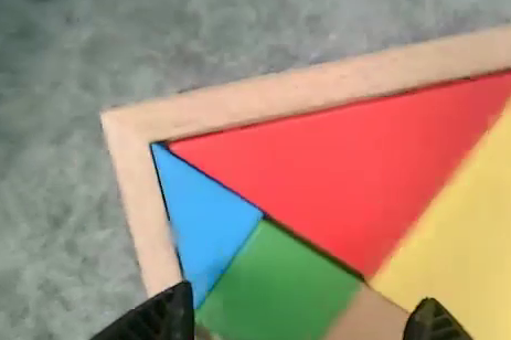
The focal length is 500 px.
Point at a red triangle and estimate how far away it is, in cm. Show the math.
Location: (347, 176)
Edges: (348, 105), (381, 262)
Apparent size = sqrt((381 - 348)^2 + (262 - 105)^2) = 160 px
Actual size ≈ 4.6 cm
Distance from the camera = focal length * actual size / apparent size = 500 * 4.6 / 160 = 14.4 cm
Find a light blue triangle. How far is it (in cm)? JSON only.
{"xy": [212, 221], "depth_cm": 13.7}
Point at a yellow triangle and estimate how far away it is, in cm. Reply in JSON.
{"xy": [467, 254], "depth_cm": 14.7}
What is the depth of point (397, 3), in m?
0.134
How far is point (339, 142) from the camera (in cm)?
13.4
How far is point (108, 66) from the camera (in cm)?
13.4
